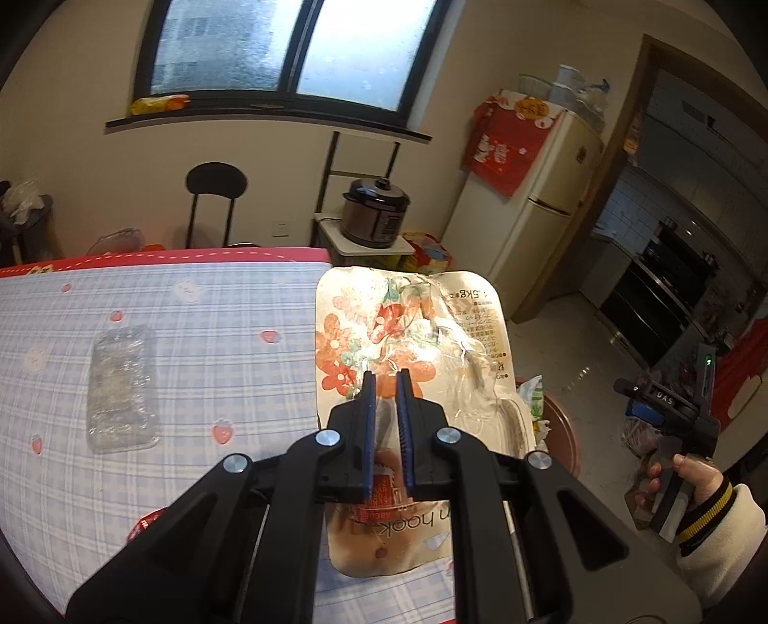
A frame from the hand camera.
If the arm slides the pressure cooker to the right in the image, does that move it toward or away from the cream refrigerator?
toward
To set a cup at the far right of the pair in the image, next to which object should it go, the cream refrigerator or the pressure cooker?
the cream refrigerator
